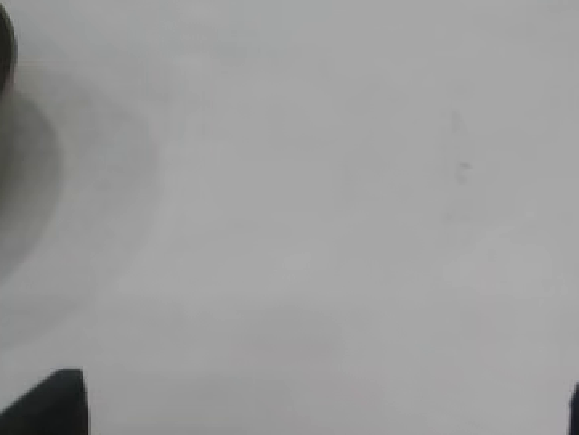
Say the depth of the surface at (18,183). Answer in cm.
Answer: ~46.5 cm
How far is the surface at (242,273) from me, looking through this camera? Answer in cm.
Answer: ~41.9 cm
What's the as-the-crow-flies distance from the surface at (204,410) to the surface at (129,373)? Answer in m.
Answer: ~0.041 m
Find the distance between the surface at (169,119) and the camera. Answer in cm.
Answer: ~49.8 cm
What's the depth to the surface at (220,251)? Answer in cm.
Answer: ~42.9 cm
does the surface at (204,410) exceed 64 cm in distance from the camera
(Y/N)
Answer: N
